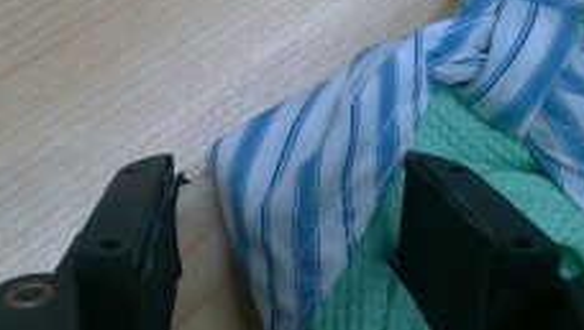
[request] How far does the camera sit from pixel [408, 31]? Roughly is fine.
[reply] It's 14 cm away.
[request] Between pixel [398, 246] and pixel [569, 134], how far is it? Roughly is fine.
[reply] They're about 4 cm apart.
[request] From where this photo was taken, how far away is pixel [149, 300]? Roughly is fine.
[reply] It's roughly 8 cm from the lens.
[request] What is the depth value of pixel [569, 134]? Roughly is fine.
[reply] Depth: 11 cm.
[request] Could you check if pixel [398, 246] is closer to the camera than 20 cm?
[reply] Yes.
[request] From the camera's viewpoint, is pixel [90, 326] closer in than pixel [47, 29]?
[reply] Yes.
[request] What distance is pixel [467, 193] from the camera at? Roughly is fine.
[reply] It's 8 cm away.
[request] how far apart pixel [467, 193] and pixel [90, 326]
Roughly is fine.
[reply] ~5 cm
